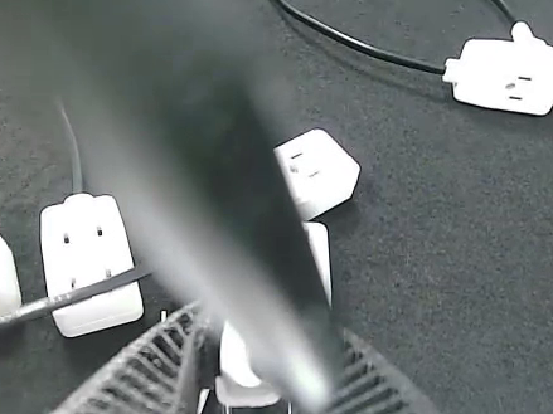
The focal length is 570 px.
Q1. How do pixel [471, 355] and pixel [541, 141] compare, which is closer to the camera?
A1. Pixel [471, 355] is the nearer one.

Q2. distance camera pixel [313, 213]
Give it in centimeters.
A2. 22.6 cm from the camera.

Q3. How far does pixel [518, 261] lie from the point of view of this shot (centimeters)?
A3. 22.6 cm, roughly.

